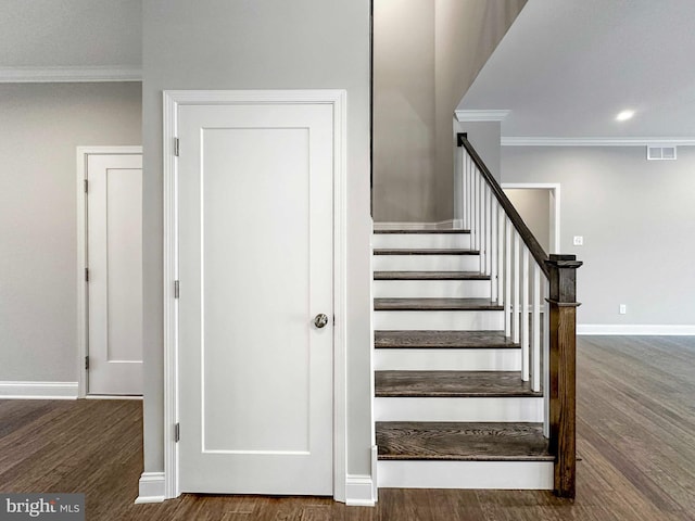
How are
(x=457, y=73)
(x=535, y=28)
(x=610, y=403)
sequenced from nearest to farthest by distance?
(x=535, y=28), (x=610, y=403), (x=457, y=73)

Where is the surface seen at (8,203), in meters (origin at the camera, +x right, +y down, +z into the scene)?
(-2.82, -0.47, 3.71)

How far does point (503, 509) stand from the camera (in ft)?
6.91

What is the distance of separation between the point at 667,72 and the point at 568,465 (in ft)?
9.77

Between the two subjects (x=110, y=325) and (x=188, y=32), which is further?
(x=110, y=325)

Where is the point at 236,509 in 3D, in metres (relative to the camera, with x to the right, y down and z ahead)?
(-0.53, 1.20, 2.14)

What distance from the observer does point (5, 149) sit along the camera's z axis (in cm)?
371

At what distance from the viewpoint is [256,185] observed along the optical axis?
2.22 m

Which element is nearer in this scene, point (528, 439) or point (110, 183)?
point (528, 439)

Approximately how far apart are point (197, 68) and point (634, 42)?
2.66 metres

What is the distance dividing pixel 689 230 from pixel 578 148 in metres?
1.79

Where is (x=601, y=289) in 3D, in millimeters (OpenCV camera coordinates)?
(3326, 377, 5855)

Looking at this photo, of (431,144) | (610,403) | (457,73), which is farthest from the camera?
(431,144)

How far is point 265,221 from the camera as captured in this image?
2.23 meters

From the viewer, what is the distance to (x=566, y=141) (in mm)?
5762

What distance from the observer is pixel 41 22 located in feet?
9.79

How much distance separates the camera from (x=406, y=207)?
5402mm

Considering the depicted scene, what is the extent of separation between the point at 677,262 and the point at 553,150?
7.12 feet

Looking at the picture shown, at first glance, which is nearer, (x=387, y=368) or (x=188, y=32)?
(x=188, y=32)

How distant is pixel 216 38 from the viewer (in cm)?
219

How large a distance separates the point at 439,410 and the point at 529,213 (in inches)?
239

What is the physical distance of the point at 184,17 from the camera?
2193mm

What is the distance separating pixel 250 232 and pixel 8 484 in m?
1.88
